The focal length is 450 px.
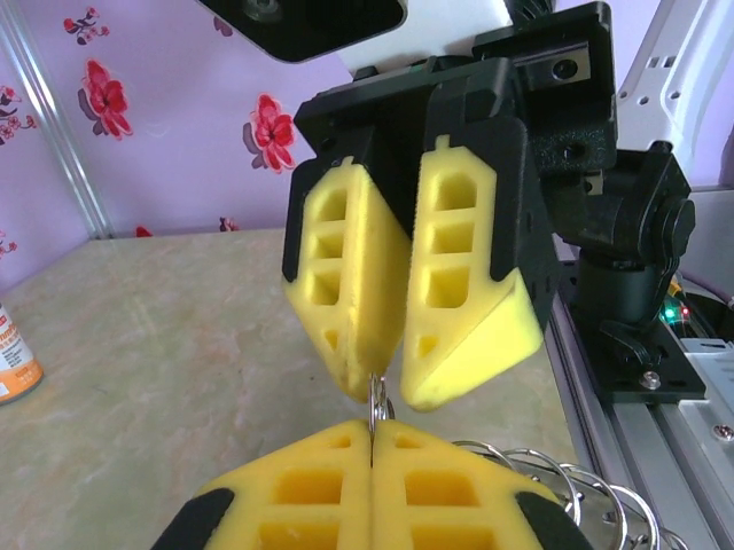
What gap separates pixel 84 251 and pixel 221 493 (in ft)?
2.688

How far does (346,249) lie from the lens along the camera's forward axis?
121 millimetres

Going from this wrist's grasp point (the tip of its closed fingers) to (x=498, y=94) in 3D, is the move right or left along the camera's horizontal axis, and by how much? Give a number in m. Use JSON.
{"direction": "right", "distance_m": 0.031}

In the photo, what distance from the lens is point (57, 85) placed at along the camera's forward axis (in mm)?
716

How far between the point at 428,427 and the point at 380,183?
239 millimetres

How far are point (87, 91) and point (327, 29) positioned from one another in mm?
774

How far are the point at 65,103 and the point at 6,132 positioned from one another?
0.329ft

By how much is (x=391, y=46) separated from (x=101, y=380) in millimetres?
427

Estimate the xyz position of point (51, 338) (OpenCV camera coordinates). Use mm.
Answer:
(-361, 73, 510)

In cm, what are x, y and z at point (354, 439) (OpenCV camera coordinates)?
(-0.2, 3.0, 8.1)

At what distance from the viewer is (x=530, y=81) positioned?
0.406 ft

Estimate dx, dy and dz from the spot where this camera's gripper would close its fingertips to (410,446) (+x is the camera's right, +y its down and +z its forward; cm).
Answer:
(0.7, 0.1, -1.5)

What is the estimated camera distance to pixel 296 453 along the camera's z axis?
0.075m

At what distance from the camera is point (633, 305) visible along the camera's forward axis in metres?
0.350

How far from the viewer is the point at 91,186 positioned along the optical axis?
2.601 ft

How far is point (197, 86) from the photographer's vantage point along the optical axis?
0.684 m

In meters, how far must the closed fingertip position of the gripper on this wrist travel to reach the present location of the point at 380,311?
0.038

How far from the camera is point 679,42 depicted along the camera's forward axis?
30.7 centimetres

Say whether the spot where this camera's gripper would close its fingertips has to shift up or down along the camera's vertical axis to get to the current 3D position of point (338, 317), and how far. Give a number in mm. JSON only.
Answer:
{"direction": "up", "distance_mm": 19}

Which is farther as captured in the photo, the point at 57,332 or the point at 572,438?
the point at 57,332

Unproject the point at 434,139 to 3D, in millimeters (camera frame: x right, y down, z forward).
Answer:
(17, -34, 114)

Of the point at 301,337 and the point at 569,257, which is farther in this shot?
the point at 569,257

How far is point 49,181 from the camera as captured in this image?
73.8 centimetres

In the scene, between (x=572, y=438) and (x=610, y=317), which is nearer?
(x=572, y=438)

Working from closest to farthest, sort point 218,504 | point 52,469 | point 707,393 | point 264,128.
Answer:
point 218,504
point 707,393
point 52,469
point 264,128

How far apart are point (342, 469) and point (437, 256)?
5.3 centimetres

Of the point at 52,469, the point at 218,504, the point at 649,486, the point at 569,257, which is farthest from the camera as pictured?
the point at 569,257
